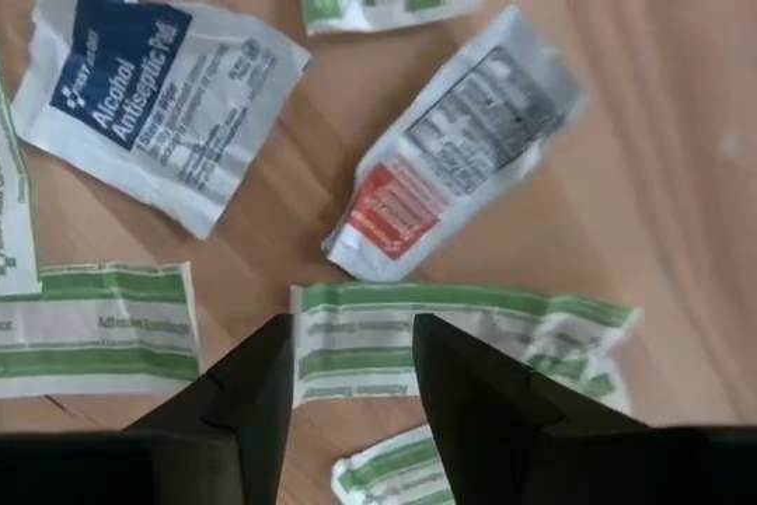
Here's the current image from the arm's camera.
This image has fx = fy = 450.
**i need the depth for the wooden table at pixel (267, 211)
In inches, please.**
4.2

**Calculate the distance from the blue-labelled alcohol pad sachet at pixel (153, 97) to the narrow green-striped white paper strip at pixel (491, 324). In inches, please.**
3.9

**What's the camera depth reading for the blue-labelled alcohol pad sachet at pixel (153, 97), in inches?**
3.7

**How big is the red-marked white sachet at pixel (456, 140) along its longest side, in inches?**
2.6

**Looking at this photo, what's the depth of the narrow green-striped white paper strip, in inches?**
4.7

